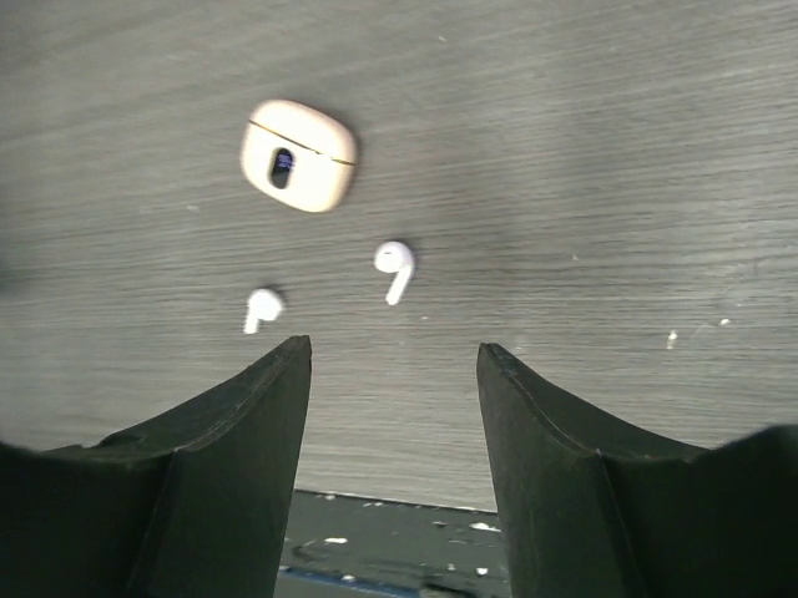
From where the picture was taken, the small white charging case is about 21.6cm away.
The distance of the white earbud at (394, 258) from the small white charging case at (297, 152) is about 6.4cm.
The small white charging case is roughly 5.3cm across.
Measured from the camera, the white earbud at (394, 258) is 22.7cm away.
